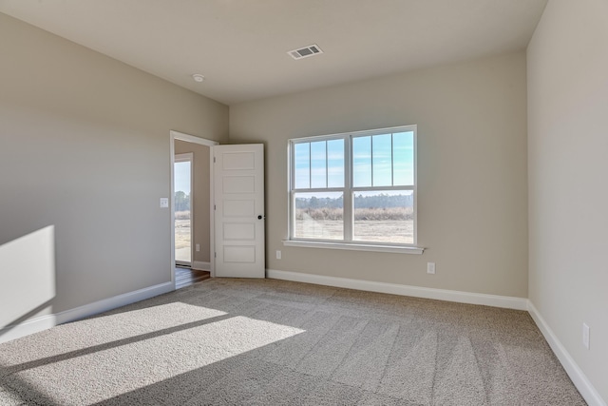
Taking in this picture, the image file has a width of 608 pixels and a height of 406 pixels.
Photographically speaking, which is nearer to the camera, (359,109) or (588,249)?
(588,249)

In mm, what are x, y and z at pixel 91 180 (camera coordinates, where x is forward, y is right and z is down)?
(3098, -2279, -245)

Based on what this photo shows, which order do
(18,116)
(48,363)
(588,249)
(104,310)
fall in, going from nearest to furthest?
(588,249)
(48,363)
(18,116)
(104,310)

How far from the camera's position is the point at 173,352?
229 centimetres

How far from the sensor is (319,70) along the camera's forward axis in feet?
11.8

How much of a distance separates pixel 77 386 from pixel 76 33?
3076 mm

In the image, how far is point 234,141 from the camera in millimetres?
4891

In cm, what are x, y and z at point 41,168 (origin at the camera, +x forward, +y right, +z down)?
(271, -247, -32)

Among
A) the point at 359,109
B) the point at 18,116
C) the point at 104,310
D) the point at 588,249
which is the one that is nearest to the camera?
the point at 588,249

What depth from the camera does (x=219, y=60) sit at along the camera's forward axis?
3350 millimetres

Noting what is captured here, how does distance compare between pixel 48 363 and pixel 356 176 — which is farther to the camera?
pixel 356 176

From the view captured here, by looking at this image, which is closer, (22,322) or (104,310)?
(22,322)

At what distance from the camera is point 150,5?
94.1 inches

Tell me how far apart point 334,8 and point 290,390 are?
2.91 meters

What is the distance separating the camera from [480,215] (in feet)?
10.8

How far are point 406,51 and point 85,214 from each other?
3.84 meters

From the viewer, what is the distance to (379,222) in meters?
3.86

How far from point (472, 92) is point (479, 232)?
62.9 inches

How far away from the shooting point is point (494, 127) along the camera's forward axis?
320cm

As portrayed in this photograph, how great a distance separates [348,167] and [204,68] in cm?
223

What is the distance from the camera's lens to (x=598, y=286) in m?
1.60

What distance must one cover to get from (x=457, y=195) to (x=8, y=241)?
4477 mm

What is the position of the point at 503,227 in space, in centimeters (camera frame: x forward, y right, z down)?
(317, 220, 27)
